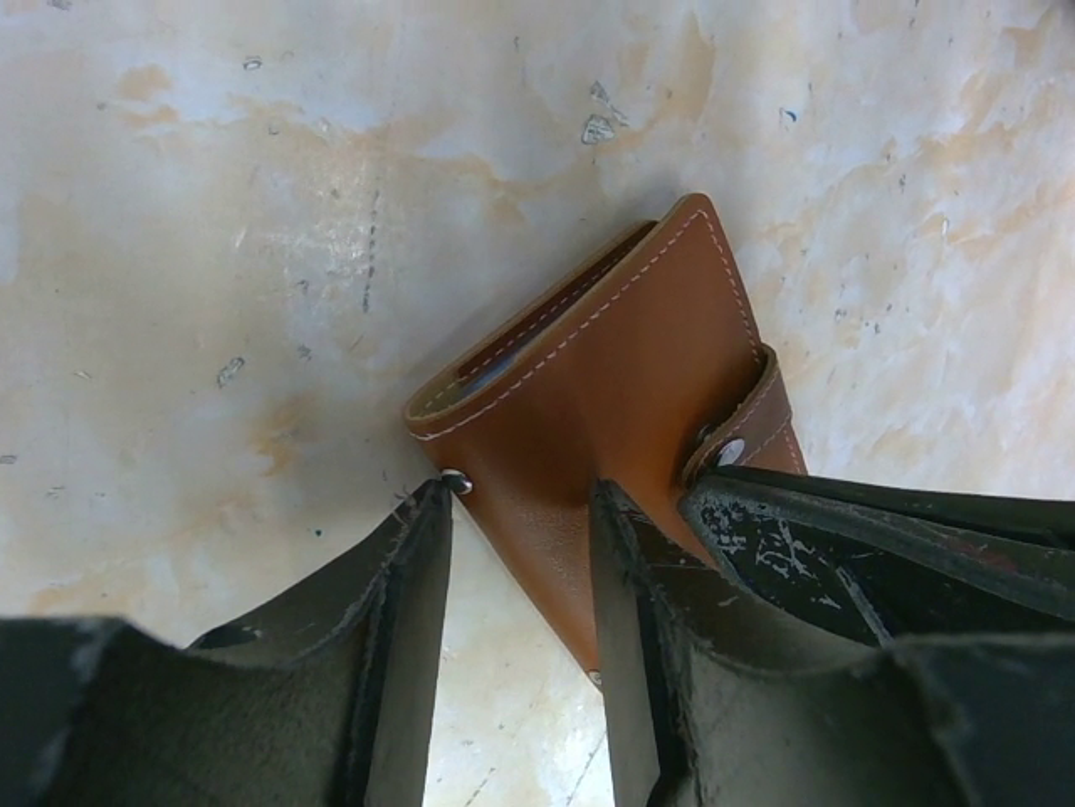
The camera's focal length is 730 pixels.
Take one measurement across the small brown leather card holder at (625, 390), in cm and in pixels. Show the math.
Physical span ≈ 7.9 cm
Edges: (491, 542), (758, 337)
Apparent span = sqrt((758 - 491)^2 + (542 - 337)^2) = 337 px
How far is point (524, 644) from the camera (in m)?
0.181
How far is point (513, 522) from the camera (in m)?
0.149
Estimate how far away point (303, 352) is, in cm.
13.0
